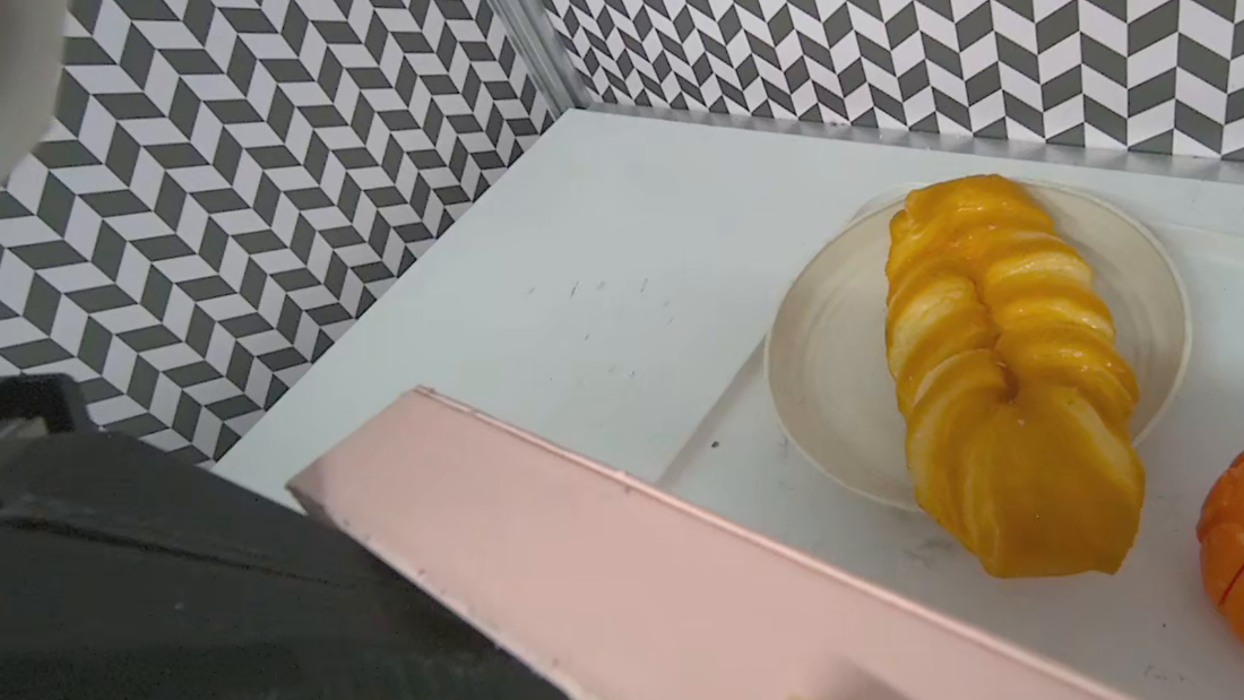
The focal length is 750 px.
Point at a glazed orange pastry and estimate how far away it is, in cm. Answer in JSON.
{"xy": [1018, 389], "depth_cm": 30.9}
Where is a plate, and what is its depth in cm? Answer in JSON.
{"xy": [829, 380], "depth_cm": 40.2}
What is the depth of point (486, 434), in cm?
12.4
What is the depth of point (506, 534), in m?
0.108
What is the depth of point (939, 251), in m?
0.379
